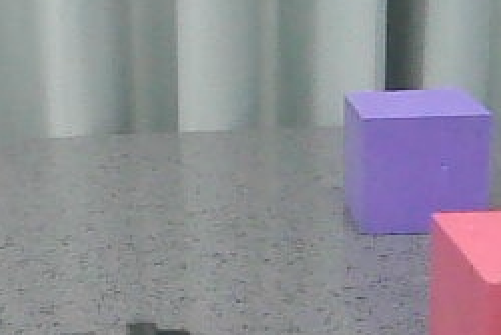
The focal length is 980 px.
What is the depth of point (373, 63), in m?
0.697
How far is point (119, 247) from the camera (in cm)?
49.1
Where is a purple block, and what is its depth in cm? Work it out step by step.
Location: (415, 147)
Endpoints: (417, 91), (417, 231)
Size in pixels = 231 - 91 = 140 px
Actual size ≈ 7.3 cm
Distance = focal length × actual size / size in pixels = 980 × 7.3 / 140 = 51.1 cm
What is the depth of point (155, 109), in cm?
74.3
